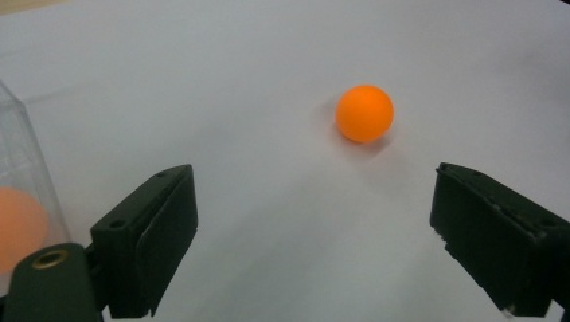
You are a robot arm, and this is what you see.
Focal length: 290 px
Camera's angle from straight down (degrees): 35
